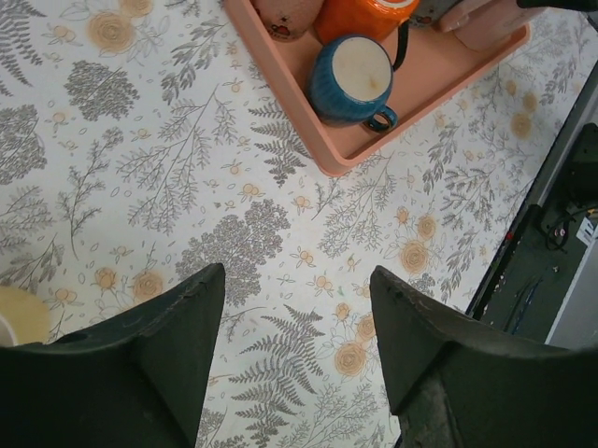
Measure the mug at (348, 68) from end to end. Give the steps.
Real size ≈ 8.1 cm
Edge pixels: (345, 36), (354, 123)
Size in the image = √((354 − 345)² + (123 − 36)²) = 87 px
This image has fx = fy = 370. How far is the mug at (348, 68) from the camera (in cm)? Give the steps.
Distance = focal length × real size / size in the image = 370 × 8.1 / 87 = 34.4 cm
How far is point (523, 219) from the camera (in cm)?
51.7
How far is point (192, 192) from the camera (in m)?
0.37
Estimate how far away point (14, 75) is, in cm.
32.4
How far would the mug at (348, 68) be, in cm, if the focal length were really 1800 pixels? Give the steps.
Distance = focal length × real size / size in the image = 1800 × 8.1 / 87 = 167.6 cm
